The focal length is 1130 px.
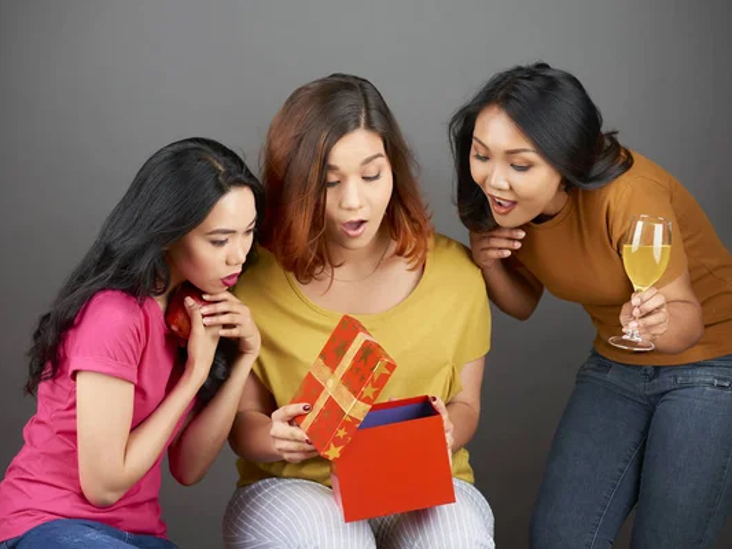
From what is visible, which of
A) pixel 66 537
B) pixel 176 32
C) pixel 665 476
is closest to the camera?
pixel 66 537

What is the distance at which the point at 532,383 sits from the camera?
3888 millimetres

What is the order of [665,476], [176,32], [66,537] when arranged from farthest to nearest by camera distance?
[176,32], [665,476], [66,537]

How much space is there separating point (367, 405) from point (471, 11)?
186cm

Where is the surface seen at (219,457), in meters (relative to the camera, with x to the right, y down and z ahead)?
(-0.50, 0.62, 3.85)

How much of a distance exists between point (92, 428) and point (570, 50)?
2.16 meters

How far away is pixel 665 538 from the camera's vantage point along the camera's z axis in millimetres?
2725

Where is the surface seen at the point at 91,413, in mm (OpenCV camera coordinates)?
(-538, 273, 2228)

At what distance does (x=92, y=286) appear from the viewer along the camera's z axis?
91.6 inches

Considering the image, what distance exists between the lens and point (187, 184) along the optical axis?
7.68 ft

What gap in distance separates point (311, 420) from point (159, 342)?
0.36 m

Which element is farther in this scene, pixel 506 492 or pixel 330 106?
pixel 506 492

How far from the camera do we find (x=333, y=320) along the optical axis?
2652 millimetres

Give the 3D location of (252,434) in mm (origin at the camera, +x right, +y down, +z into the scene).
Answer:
(-259, 363, 2578)

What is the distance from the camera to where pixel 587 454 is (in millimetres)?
2870

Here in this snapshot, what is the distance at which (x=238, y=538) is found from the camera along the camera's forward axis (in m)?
2.53

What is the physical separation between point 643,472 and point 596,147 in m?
0.82

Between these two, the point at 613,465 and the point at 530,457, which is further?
the point at 530,457

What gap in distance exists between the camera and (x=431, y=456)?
7.61 ft

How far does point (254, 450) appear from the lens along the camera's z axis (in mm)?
2564

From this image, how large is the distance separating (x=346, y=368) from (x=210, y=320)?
1.15 feet

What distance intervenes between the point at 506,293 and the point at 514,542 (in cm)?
124

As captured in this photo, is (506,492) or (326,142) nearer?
(326,142)
